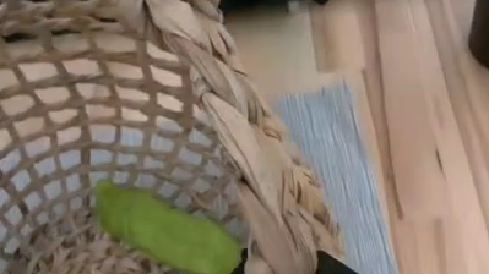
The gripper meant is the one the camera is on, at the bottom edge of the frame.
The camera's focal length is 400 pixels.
Robot, how far are your fingertips from the green vegetable in cm? Round it. Don't use digits.
seventeen centimetres
